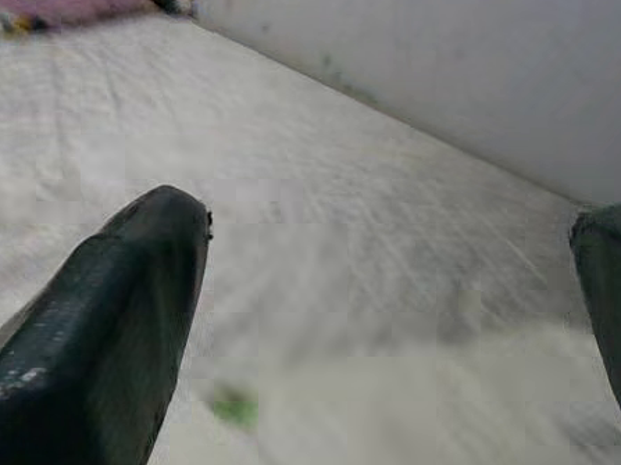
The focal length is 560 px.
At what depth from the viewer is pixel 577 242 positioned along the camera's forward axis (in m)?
0.104

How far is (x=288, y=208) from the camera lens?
906mm

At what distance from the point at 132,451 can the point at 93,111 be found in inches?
38.71

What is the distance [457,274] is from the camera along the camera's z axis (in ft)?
2.986

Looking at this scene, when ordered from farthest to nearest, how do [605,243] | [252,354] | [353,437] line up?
1. [252,354]
2. [353,437]
3. [605,243]

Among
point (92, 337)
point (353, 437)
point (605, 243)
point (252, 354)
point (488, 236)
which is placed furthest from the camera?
point (488, 236)

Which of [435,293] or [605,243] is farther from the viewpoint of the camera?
[435,293]

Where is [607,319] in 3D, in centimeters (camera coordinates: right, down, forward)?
(4.9, 1.4, 9.1)

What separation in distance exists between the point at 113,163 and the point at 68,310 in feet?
2.783

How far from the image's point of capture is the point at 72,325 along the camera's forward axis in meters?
0.064

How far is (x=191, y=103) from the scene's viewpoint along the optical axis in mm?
1114

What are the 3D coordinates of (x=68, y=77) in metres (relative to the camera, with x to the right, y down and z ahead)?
(-0.439, -0.285, 1.048)

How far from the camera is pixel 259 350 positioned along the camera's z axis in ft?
2.138

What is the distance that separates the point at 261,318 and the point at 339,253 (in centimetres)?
20.3

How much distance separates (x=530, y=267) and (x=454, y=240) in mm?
148

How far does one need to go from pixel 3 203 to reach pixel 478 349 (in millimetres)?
585

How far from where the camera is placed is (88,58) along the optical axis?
1.137m

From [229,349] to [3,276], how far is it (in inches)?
9.86

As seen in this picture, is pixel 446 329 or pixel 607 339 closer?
pixel 607 339

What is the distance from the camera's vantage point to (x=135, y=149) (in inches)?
35.93

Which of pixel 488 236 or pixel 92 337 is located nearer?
pixel 92 337

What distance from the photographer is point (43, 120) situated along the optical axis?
35.50 inches

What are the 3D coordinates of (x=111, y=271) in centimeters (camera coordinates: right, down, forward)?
(-2.4, 0.5, 7.0)
